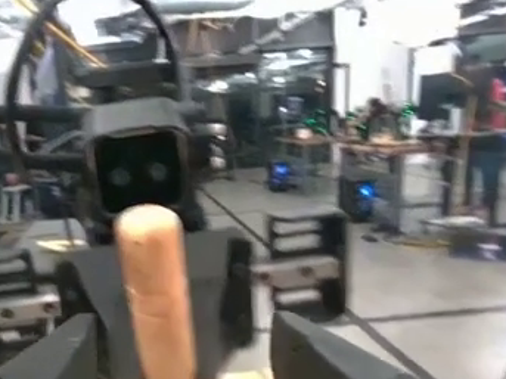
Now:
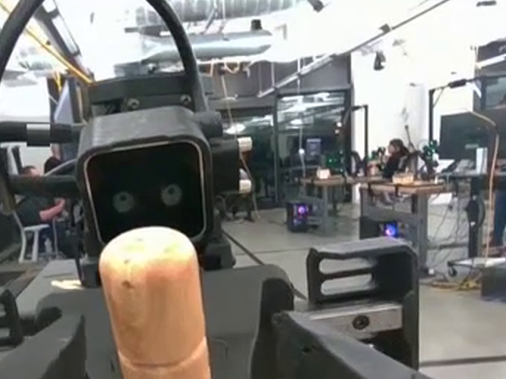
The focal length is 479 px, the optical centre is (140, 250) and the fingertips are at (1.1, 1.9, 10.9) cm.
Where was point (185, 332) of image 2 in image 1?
[174, 274]
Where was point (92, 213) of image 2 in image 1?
[94, 186]
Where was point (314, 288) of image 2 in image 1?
[271, 245]
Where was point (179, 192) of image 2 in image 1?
[164, 170]
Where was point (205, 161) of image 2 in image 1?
[185, 145]
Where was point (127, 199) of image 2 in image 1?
[123, 175]
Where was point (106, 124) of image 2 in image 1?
[106, 114]
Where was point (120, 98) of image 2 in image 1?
[113, 85]
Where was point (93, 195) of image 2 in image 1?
[98, 174]
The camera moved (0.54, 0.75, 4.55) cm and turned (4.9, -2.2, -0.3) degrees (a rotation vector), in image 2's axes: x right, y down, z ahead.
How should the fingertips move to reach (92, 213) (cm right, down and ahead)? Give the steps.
Same point in image 1: (94, 186)
Lens distortion: small
Corrected for the turn = (94, 186) rotated by (-4.9, 2.2, 0.3) degrees = (113, 227)
Parallax in x = 113 − 92 = 21 px
Pixels from centre = 113 − 140 = -27 px
Depth = (focal length × move right − pixels from centre × move ahead) ÷ parallax = (479 × 0.54 − (-27) × 4.55) ÷ 21 = (258.66 − (-122.85)) ÷ 21 = 381.51 ÷ 21 = 18.2 cm
Right of the camera = (x − centre x) × depth ÷ focal length = (92 − 140) × 18.2 ÷ 479 = -1.8 cm
Down from the camera = (y − centre y) × depth ÷ focal length = (213 − 250) × 18.2 ÷ 479 = -1.4 cm
From the fingertips = (right, down, depth) − fingertips = (-1.8, -1.4, 18.2) − (1.1, 1.9, 10.9) = (-2.9, -3.3, 7.3) cm
Between the fingers? no
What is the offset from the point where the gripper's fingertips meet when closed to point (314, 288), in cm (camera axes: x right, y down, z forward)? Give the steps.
Same point in image 1: (271, 245)
Lens distortion: small
Corrected for the turn = (271, 245) rotated by (-4.9, 2.2, 0.3) degrees = (291, 287)
Parallax in x = 291 − 314 = -23 px
Pixels from centre = 291 − 140 = 151 px
Depth = (focal length × move right − pixels from centre × move ahead) ÷ parallax = (479 × 0.54 − 151 × 4.55) ÷ (-23) = (258.66 − 687.05) ÷ (-23) = -428.39 ÷ (-23) = 18.6 cm
Right of the camera = (x − centre x) × depth ÷ focal length = (314 − 140) × 18.6 ÷ 479 = 6.8 cm
Down from the camera = (y − centre y) × depth ÷ focal length = (288 − 250) × 18.6 ÷ 479 = 1.5 cm
From the fingertips = (right, down, depth) − fingertips = (6.8, 1.5, 18.6) − (1.1, 1.9, 10.9) = (5.7, -0.4, 7.7) cm
Between the fingers? no
